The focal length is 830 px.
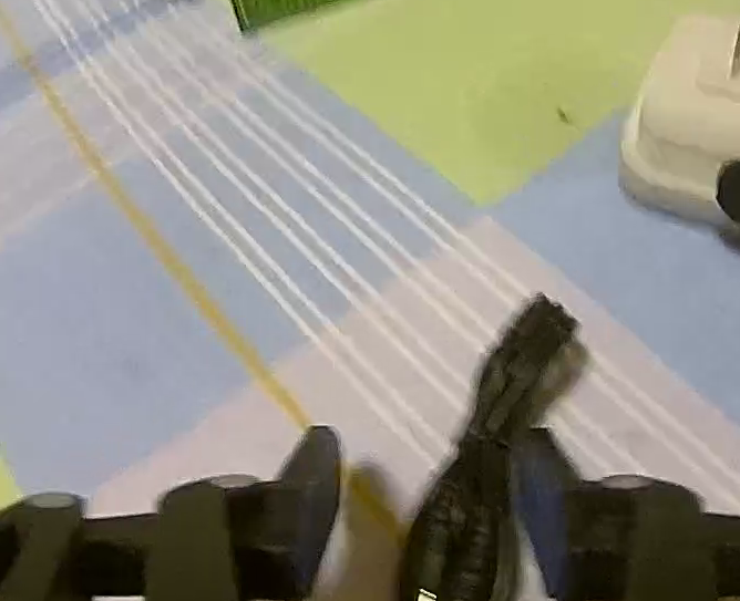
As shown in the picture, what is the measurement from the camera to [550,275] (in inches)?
8.26

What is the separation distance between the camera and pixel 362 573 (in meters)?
0.171

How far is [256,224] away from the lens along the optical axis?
0.771ft

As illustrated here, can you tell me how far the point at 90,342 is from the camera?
0.219 metres

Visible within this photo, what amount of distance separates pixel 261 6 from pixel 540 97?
0.347ft

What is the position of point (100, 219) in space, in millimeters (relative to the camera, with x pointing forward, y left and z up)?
(245, 83, 24)

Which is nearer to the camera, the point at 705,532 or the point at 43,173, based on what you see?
the point at 705,532

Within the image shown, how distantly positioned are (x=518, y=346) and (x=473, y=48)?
4.96 inches

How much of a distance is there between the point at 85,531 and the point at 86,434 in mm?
115

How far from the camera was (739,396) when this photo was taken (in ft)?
0.595

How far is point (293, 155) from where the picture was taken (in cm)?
24.8

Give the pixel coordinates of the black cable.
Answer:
[481, 525]

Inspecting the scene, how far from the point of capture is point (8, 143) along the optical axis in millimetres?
274

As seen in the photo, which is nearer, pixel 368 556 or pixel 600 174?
pixel 368 556

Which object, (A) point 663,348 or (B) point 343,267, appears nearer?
(A) point 663,348

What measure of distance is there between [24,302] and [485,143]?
0.145m

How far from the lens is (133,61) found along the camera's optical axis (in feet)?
0.947

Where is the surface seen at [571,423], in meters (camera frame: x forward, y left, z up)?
(0.185, -0.046, -0.029)
